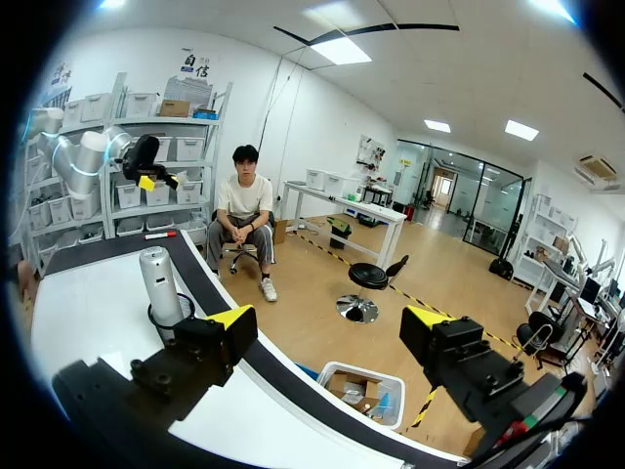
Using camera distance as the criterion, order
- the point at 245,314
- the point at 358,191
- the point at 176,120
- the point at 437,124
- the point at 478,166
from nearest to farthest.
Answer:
the point at 245,314
the point at 176,120
the point at 358,191
the point at 437,124
the point at 478,166

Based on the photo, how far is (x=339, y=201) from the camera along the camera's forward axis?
7.171ft

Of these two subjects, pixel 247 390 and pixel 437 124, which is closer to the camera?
pixel 247 390

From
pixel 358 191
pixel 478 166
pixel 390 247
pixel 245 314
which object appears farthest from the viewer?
pixel 478 166

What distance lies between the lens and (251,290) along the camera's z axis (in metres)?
1.702

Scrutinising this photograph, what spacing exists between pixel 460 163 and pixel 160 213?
6.869 m

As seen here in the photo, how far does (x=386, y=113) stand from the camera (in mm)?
4421

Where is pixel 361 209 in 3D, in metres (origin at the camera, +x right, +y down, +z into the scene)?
(0.374, -0.258, 2.031)

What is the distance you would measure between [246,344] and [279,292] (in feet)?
5.805

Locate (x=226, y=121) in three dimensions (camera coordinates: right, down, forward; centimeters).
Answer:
(-127.9, -147.7, 216.1)

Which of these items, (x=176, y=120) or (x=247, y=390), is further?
(x=176, y=120)

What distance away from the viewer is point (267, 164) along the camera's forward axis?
9.514ft

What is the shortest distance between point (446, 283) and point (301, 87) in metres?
3.740

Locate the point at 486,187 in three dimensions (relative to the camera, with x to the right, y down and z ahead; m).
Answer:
(4.726, -1.402, 4.499)

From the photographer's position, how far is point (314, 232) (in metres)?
3.396

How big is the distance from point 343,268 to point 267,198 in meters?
1.250

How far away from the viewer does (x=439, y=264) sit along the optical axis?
9.927 ft

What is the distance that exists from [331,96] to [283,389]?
418.3cm

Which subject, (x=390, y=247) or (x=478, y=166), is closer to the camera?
(x=390, y=247)

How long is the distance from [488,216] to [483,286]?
338.6cm

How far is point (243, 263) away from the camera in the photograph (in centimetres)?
209.6

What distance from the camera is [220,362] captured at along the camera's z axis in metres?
0.062

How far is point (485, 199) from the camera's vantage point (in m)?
4.569
